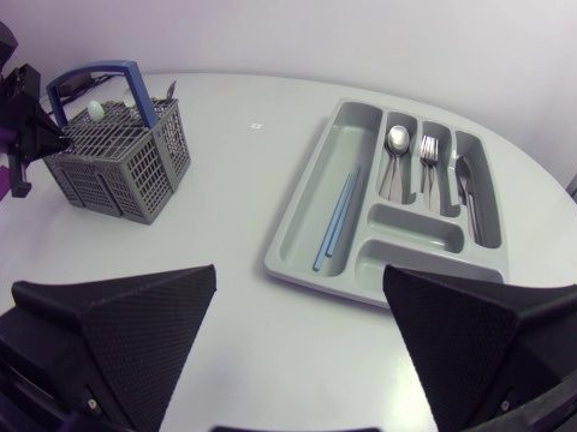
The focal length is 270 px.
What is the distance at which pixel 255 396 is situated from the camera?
0.718 feet

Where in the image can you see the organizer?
[289,259]

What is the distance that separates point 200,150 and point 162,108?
0.134 metres

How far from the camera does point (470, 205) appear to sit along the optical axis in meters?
0.360

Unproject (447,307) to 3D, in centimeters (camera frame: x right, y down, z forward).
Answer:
(4.1, 2.5, 6.0)

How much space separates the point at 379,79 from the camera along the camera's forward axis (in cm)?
60.9

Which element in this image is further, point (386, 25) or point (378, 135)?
point (386, 25)

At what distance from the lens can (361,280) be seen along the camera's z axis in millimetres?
296

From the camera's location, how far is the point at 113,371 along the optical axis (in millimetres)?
45

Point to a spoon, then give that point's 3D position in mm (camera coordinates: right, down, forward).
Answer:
(396, 137), at (188, -137, 439)

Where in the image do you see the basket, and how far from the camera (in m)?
(122, 156), 0.263 m

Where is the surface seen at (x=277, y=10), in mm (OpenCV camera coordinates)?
(-36, -509, 538)

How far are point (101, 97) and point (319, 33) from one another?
2.330 ft

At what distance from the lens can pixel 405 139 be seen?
439mm

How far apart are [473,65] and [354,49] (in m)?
0.308

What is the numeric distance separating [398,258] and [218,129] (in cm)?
40.2

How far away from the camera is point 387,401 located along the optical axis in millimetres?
208

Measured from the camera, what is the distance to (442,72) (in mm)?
528

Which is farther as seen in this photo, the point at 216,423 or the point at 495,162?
the point at 495,162

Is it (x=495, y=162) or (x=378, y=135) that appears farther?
(x=495, y=162)
